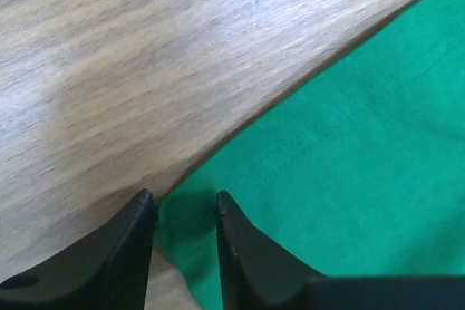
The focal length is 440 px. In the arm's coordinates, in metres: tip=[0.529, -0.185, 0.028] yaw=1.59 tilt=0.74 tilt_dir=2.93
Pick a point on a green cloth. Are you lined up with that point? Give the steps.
Green cloth: at (406, 162)
Spot straight below the gripper: (179, 196)
Offset right in the image ≈ 0.089 m
Offset up in the image ≈ 0.008 m
Image right, in the arm's axes = (cos(yaw), sin(yaw)) = (cos(1.59), sin(1.59)) = (-0.019, 1.000)
Image up, in the arm's axes = (-sin(yaw), cos(yaw)) = (-1.000, -0.019)
Move = offset right · image right + offset up · image up = 0.089 · (-0.019, 1.000) + 0.008 · (-1.000, -0.019) = (-0.010, 0.089) m
Target = tip + move = (0.529, -0.185) + (-0.010, 0.089) = (0.519, -0.096) m
Distance to move = √((-0.010)² + 0.089²) = 0.090 m
Lined up (within 0.02 m)? 0.090 ≥ 0.02, so no
